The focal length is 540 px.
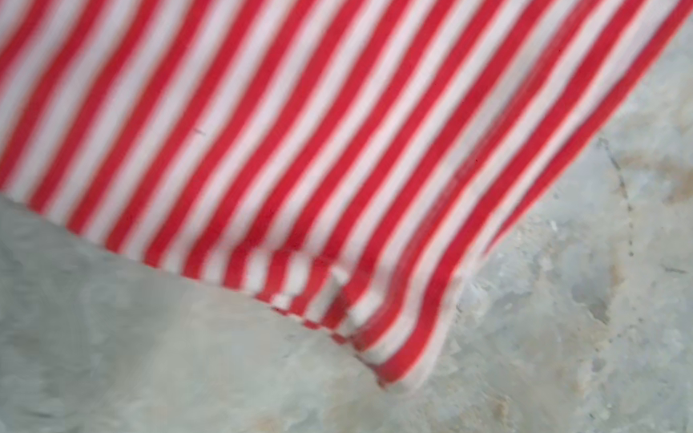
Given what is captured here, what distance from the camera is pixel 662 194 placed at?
6.03 inches

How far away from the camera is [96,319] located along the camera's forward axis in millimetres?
141

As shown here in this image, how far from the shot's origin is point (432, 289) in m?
0.153

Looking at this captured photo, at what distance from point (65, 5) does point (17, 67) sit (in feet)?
0.057

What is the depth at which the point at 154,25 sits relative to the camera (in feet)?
0.371

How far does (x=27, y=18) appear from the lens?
0.108 metres

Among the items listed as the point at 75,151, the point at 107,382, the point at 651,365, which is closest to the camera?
the point at 75,151

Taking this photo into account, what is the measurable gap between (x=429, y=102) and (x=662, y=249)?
0.277ft

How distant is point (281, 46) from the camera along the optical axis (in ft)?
0.391

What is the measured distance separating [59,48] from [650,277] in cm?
16.8

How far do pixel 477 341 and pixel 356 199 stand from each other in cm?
6.0

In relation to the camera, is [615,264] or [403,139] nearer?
[403,139]

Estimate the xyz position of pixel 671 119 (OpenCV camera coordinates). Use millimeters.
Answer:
(83, -24, 144)

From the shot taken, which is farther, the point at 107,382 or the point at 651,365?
the point at 651,365

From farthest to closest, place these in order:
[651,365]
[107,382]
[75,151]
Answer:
[651,365] → [107,382] → [75,151]

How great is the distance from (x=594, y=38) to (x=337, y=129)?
0.210ft

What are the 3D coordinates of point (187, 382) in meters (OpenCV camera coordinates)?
(-0.046, 0.044, 0.154)

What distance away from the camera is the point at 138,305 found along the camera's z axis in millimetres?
141

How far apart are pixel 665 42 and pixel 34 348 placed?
17.7 cm

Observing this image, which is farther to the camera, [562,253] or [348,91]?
[562,253]

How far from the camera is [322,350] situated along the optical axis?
0.512ft

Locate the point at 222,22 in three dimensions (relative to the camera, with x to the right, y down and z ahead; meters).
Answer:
(-0.027, -0.040, 0.115)

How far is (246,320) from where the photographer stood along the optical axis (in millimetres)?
148
